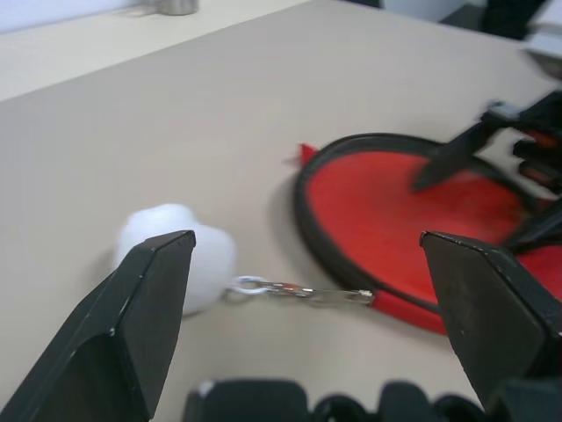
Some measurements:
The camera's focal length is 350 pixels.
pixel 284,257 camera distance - 22.5 cm
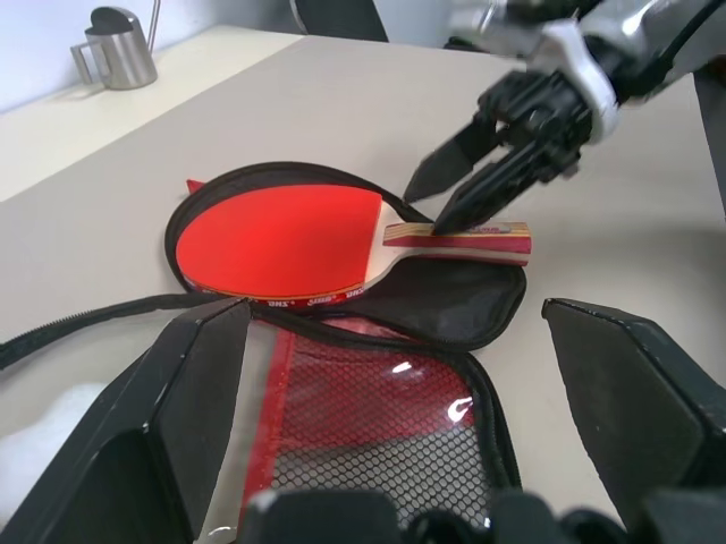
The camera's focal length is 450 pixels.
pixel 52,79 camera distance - 63.1 cm
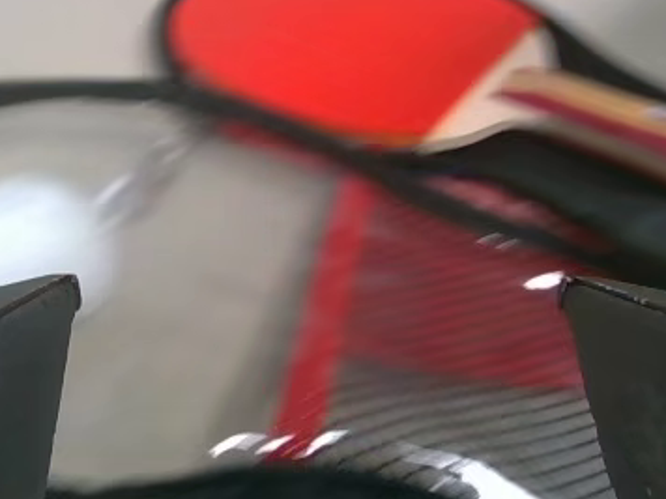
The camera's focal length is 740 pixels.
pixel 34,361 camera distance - 8.1 cm
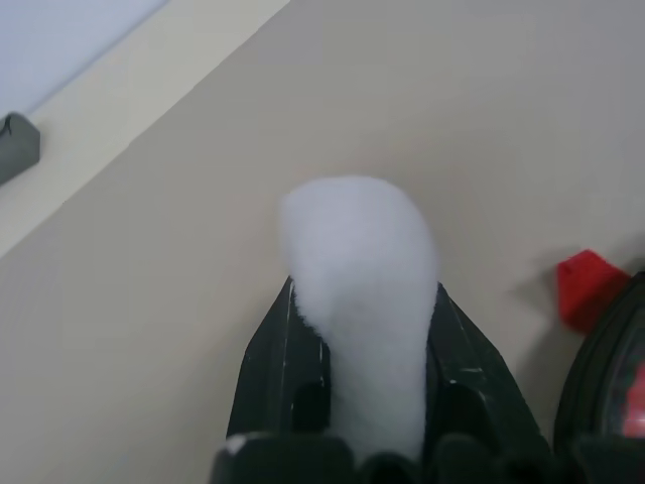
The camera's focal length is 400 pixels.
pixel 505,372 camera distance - 6.1 cm
